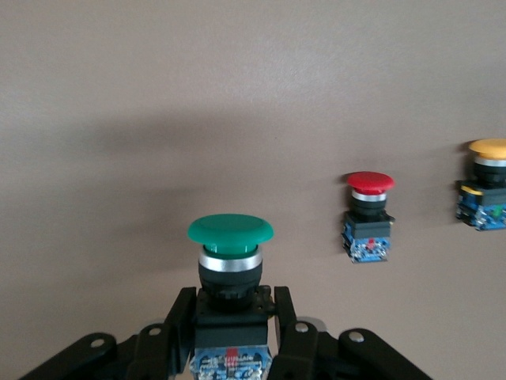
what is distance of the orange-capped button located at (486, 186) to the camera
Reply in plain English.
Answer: Roughly 26.1 cm from the viewpoint.
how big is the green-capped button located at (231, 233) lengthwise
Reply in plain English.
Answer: I make the green-capped button located at (231, 233) about 3.8 cm.
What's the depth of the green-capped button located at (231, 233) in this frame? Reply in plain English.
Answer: Its depth is about 13.0 cm.
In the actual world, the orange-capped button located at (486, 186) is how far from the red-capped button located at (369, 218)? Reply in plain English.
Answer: 10.5 cm or so.
